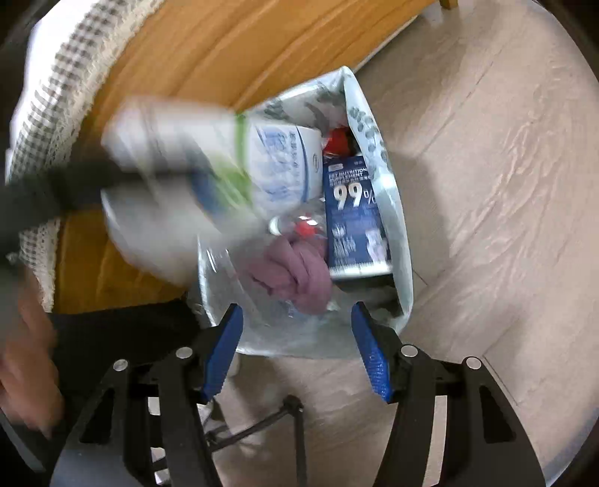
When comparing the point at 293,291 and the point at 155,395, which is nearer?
the point at 155,395

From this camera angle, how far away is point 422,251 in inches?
11.11

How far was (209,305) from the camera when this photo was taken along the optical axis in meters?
0.211

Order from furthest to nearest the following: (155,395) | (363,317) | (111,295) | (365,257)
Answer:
1. (111,295)
2. (365,257)
3. (363,317)
4. (155,395)

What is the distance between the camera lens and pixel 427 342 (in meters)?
0.262

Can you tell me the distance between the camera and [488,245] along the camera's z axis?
233 mm

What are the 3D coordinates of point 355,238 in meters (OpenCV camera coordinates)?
(0.045, -0.009, 0.176)

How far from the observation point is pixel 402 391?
2.37 inches

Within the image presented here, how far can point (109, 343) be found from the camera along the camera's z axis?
0.754ft

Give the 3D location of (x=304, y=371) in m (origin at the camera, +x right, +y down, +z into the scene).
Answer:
(0.011, 0.204, 0.349)

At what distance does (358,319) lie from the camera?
11.0 cm

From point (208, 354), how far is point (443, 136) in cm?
38.9

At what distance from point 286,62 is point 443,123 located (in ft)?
0.842

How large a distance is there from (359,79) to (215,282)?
1.443 feet

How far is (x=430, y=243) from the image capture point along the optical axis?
27.8cm

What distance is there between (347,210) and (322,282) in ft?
0.205

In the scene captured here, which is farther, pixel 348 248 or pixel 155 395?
pixel 348 248

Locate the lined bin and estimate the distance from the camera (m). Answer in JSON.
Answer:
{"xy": [397, 240], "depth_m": 0.134}
